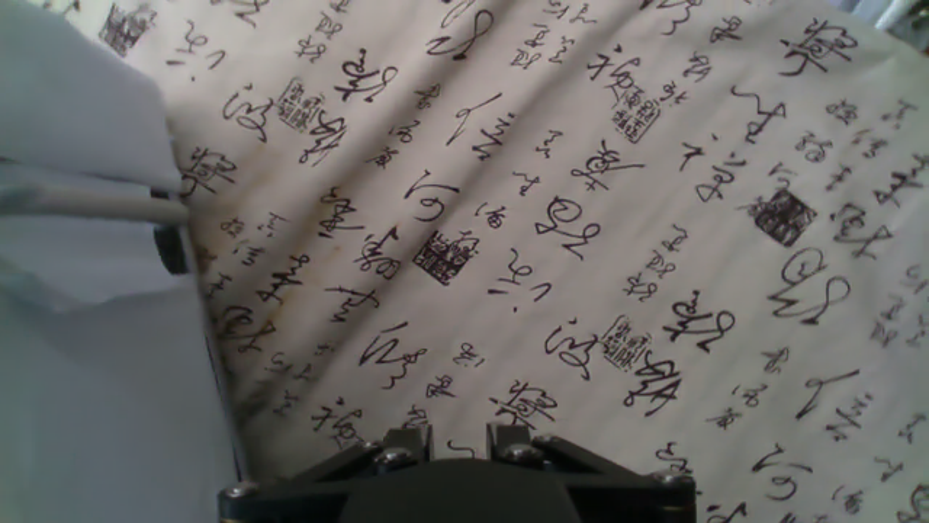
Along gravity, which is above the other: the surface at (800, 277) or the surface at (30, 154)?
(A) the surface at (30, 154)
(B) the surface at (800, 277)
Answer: A
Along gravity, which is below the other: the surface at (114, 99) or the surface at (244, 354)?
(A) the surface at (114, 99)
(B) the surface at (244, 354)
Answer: B
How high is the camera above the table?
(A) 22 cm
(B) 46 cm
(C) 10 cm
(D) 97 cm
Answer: B
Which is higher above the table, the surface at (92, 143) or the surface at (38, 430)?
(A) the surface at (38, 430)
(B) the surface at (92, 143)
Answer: A
